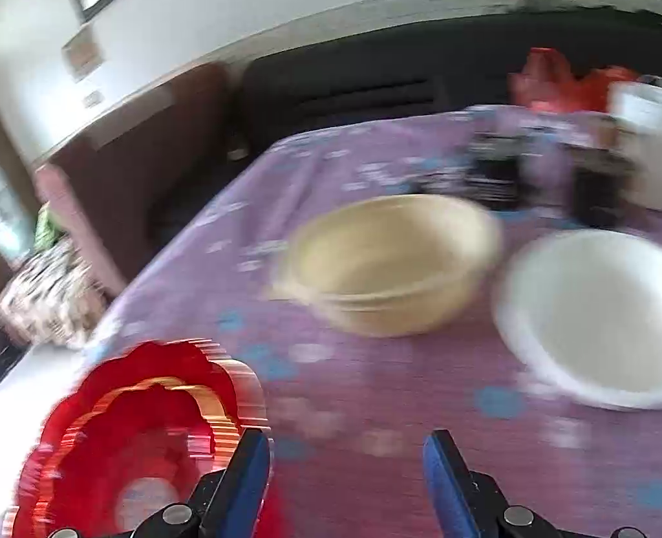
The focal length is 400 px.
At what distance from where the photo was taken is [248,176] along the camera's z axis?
57.6cm

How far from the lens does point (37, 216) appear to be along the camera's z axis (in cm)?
256.4

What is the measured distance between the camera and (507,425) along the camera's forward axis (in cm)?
18.5

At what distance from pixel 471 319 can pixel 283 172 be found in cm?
37.8

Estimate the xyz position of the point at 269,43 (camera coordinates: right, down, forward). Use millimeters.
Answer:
(-275, -1028, 1570)

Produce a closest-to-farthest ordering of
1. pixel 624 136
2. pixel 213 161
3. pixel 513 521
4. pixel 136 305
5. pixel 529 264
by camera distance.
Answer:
pixel 513 521
pixel 529 264
pixel 624 136
pixel 136 305
pixel 213 161

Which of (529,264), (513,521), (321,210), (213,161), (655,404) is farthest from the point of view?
(213,161)

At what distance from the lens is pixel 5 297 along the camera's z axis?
1.840 m

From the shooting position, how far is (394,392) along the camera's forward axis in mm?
225

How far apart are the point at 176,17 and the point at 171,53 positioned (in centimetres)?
20.3

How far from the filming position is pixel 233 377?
8.14 inches

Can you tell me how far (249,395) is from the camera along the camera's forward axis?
19.7 centimetres

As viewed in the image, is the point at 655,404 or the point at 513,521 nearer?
the point at 513,521

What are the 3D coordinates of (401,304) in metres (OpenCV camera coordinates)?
(0.038, 0.019, 0.211)

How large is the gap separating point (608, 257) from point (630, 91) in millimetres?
200

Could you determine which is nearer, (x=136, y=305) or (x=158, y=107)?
(x=136, y=305)

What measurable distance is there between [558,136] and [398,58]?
113.8 centimetres

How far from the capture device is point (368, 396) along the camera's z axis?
22.9cm

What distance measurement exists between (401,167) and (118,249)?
1.128 meters

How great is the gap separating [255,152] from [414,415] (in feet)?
4.938

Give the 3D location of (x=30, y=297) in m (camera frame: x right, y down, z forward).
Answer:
(-1.581, 0.072, 1.658)

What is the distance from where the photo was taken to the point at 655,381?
0.523 feet

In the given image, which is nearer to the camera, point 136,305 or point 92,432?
point 92,432
